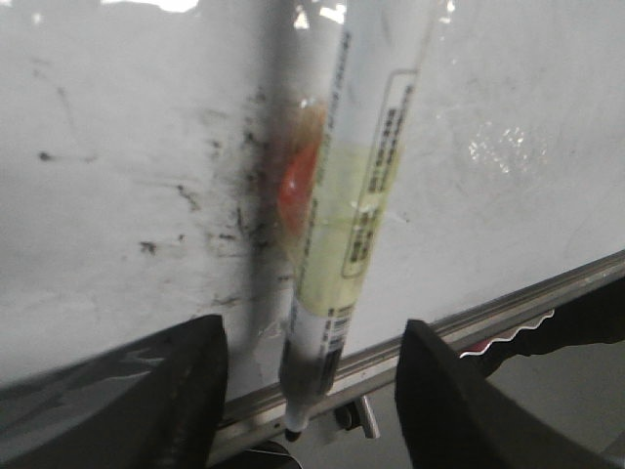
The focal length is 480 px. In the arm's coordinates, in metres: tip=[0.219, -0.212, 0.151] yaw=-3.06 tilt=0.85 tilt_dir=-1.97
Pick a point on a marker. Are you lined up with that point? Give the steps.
Marker: pixel (354, 166)
Where the gripper would land if lowered vertically: (311, 351)
Error right in the picture ≈ -0.015 m (measured in the arm's xy plane; from this camera angle, the point appears right of the landing spot)
Error up in the picture ≈ 0.029 m
Picture right, in the arm's axes = (cos(yaw), sin(yaw)) = (cos(-3.06), sin(-3.06)) = (-0.997, -0.082)
Picture up, in the arm's axes = (-sin(yaw), cos(yaw)) = (0.082, -0.997)
Move = error right · picture right + error up · picture up = -0.015 · (-0.997, -0.082) + 0.029 · (0.082, -0.997) = (0.017, -0.028) m
Goal = tip + move = (0.219, -0.212) + (0.017, -0.028) = (0.236, -0.240) m
Length of the move = √(0.017² + (-0.028)²) = 0.033 m
Lined up (within 0.02 m)? 0.033 ≥ 0.02, so no
